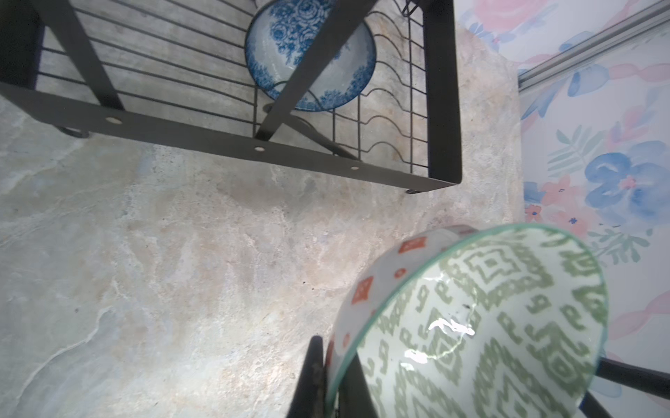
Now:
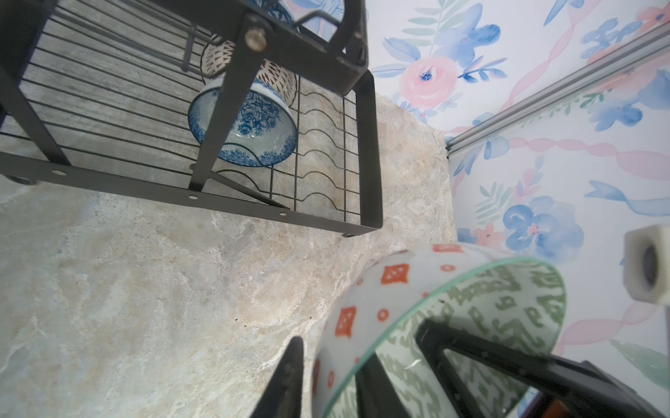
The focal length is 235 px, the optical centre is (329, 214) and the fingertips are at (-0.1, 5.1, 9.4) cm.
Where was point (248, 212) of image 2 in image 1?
[318, 166]
